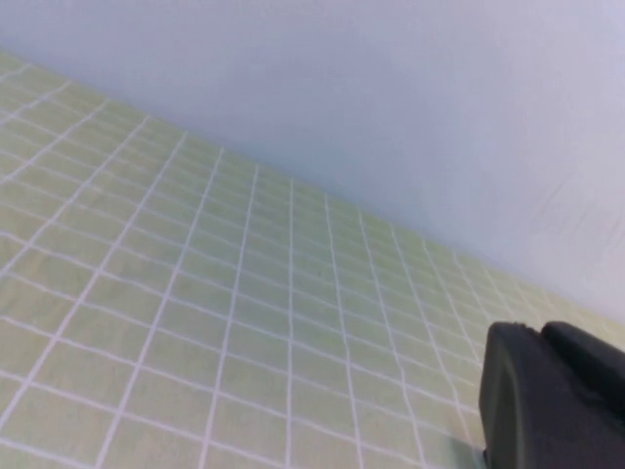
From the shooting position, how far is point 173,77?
0.750 metres

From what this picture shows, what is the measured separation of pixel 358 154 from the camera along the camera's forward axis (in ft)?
2.583

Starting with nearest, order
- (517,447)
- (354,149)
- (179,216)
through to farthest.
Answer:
(517,447), (179,216), (354,149)

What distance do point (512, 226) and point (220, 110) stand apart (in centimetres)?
42.9

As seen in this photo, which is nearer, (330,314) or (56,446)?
(56,446)

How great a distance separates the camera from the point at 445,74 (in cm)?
73.6

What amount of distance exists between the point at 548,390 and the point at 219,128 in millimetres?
726

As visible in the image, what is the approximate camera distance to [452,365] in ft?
1.745

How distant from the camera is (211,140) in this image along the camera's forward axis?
2.565 feet

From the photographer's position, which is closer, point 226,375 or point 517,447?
point 517,447

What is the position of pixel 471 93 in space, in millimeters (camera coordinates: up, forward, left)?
(188, 746, -204)

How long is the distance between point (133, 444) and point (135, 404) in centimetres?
2.8

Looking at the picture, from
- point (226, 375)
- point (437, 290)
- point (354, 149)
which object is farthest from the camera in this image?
point (354, 149)

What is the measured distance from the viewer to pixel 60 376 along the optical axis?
1.066 ft

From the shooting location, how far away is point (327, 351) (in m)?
0.462

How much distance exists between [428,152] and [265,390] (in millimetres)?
487

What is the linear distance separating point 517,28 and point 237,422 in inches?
23.05

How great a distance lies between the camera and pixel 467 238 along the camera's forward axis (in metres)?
0.836

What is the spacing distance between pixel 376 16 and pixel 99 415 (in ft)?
1.863

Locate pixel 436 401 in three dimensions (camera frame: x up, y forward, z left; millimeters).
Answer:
(-126, 468, -100)

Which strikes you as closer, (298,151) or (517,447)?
(517,447)

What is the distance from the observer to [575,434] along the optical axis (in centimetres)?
7.8

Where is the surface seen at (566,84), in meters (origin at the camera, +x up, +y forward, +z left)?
(0.196, 0.737, -0.319)
